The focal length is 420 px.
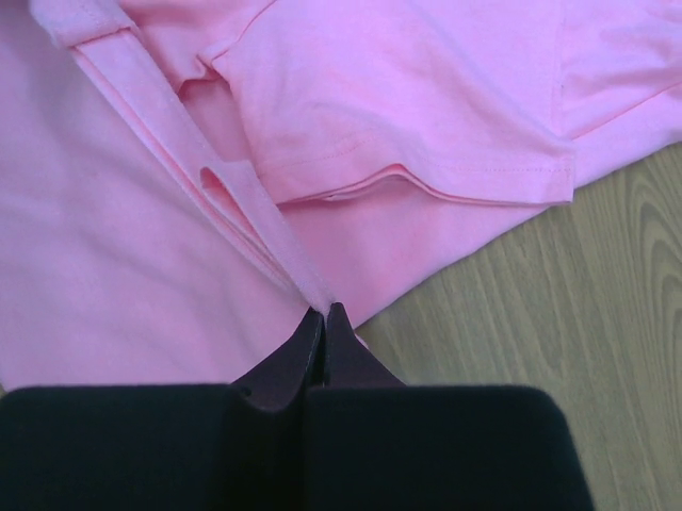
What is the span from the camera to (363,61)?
222 millimetres

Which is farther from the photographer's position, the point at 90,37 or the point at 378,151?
the point at 378,151

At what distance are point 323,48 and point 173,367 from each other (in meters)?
0.185

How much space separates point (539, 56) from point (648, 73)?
0.056 meters

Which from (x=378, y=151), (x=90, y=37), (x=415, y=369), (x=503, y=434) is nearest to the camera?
(x=503, y=434)

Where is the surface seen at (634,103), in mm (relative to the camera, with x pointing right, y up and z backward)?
(155, 83, -222)

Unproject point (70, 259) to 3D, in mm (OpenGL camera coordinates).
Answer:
(-136, 0, -209)

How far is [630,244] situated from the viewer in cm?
23.2

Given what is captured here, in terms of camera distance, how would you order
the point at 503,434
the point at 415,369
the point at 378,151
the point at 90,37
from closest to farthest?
the point at 503,434 → the point at 90,37 → the point at 378,151 → the point at 415,369

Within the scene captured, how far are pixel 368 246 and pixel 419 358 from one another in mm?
65

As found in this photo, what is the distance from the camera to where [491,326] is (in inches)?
8.91

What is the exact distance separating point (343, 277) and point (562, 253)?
0.121 meters

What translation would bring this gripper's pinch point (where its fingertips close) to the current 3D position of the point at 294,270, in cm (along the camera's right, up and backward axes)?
(-1.3, 1.5, -0.7)

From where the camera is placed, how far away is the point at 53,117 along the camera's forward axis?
0.670ft

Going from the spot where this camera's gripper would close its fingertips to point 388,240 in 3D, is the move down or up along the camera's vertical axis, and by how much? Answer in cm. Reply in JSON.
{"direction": "up", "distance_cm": 2.9}

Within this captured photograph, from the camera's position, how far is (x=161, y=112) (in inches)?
6.29

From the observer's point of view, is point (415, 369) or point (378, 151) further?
point (415, 369)

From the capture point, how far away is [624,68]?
21.8cm

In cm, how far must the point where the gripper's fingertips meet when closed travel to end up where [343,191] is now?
7.7

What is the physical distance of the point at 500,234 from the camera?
225 mm

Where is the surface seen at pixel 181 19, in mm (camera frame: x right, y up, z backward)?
(-82, 121, -212)

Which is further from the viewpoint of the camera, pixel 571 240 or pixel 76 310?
pixel 571 240

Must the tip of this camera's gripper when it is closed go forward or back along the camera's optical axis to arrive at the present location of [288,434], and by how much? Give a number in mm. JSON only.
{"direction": "back", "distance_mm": 102}

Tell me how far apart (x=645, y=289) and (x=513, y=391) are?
25.1cm

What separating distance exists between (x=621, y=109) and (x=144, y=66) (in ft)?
0.766

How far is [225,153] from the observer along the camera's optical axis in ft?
0.709

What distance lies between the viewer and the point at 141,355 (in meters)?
0.213
